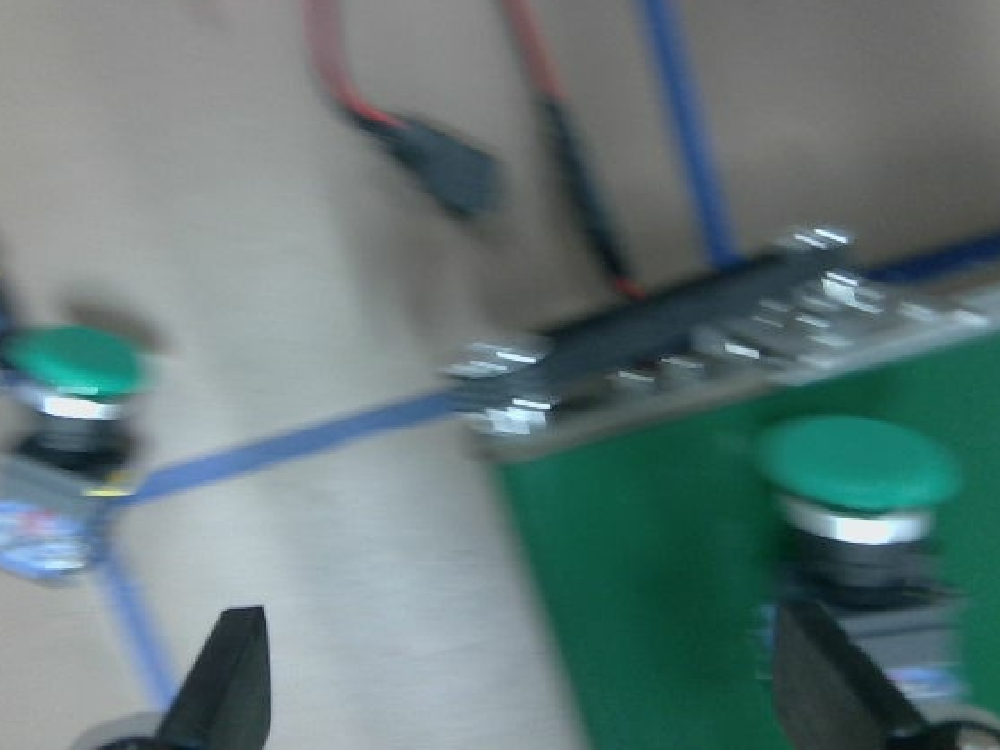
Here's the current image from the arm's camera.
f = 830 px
Moving straight along its axis, the tool tip reaches the level of the green-capped button at (843,463) after 0.05 m.
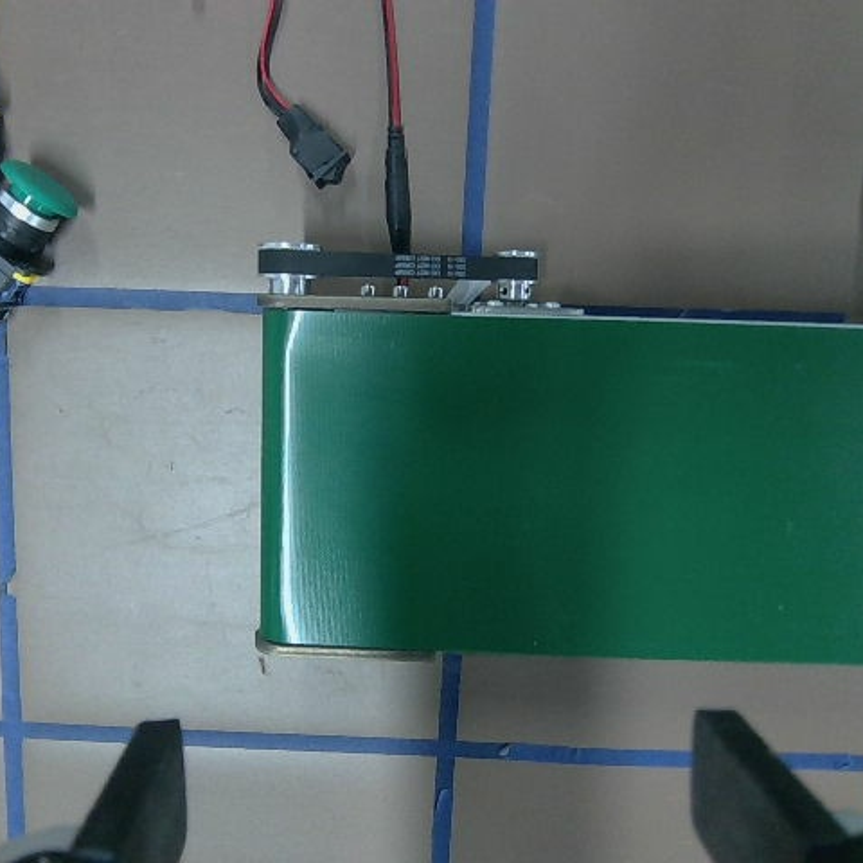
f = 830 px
Moving straight along its axis, the tool tip reaches the level of the green-capped button at (35,189) after 0.24 m.
